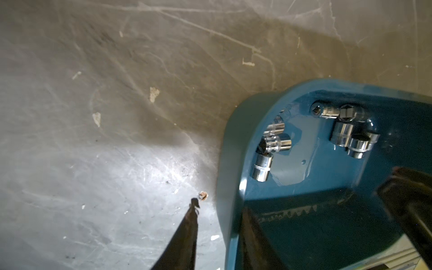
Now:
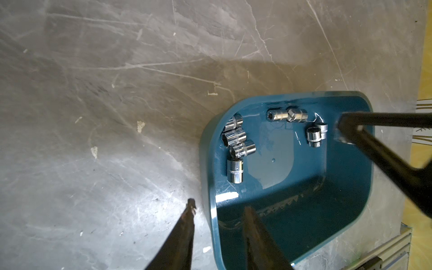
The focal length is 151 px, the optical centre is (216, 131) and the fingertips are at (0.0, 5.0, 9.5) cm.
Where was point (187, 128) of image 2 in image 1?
[211, 104]
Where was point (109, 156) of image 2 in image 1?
[114, 127]
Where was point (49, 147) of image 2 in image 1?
[42, 106]
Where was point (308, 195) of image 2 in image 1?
[329, 207]
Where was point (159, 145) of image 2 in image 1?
[174, 121]
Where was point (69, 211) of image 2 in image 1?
[69, 182]
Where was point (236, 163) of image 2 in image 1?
[265, 158]
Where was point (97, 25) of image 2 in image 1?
out of view
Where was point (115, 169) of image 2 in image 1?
[121, 143]
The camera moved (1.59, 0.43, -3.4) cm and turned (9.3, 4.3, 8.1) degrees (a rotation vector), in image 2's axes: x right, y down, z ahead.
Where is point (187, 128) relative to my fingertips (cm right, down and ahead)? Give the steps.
Match in image 1: (211, 104)
Lens distortion: small
Corrected for the turn = (211, 104) rotated by (-9.3, -4.3, -8.1) degrees = (198, 130)
Disparity in x = 198 - 187 = 11 px
Pixels from centre = 198 - 216 = -18 px
Depth = (focal length * move right - pixels from centre * move ahead) / disparity = (151 * 1.59 - (-18) * (-3.4)) / 11 = (240.09 - 61.2) / 11 = 178.89 / 11 = 16.3 cm
Right of the camera = (x - centre x) * depth / focal length = (187 - 216) * 16.3 / 151 = -3.1 cm
Down from the camera = (y - centre y) * depth / focal length = (128 - 131) * 16.3 / 151 = -0.3 cm
From the fingertips = (right, down, depth) - fingertips = (-3.1, -0.3, 16.3) - (0.0, 5.0, 9.5) = (-3.1, -5.3, 6.8) cm
Between the fingers? no
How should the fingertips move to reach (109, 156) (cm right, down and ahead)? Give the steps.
Match in image 1: (114, 127)
Lens distortion: small
Corrected for the turn = (114, 127) rotated by (-9.3, -4.3, -8.1) degrees = (97, 168)
Disparity in x = 97 - 109 = -12 px
Pixels from centre = 97 - 216 = -119 px
Depth = (focal length * move right - pixels from centre * move ahead) / disparity = (151 * 1.59 - (-119) * (-3.4)) / (-12) = (240.09 - 404.6) / (-12) = -164.51 / (-12) = 13.7 cm
Right of the camera = (x - centre x) * depth / focal length = (109 - 216) * 13.7 / 151 = -9.7 cm
Down from the camera = (y - centre y) * depth / focal length = (156 - 131) * 13.7 / 151 = 2.3 cm
From the fingertips = (right, down, depth) - fingertips = (-9.7, 2.3, 13.7) - (0.0, 5.0, 9.5) = (-9.7, -2.7, 4.2) cm
Between the fingers? no
